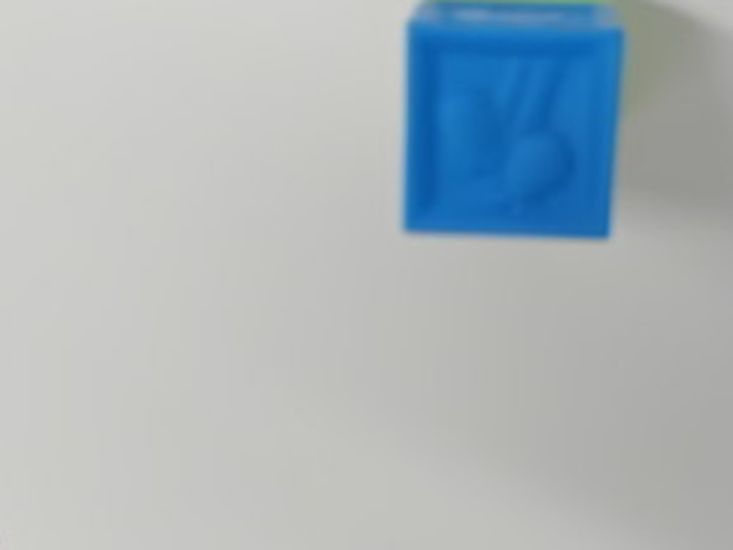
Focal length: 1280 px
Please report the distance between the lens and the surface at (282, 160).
Approximately 43.1 cm.
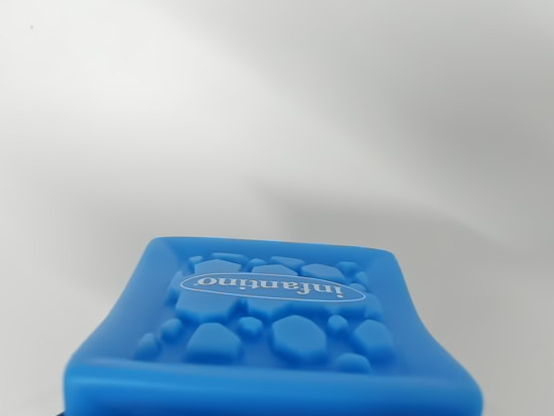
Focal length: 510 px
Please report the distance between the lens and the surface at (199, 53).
Approximately 16.3 cm.
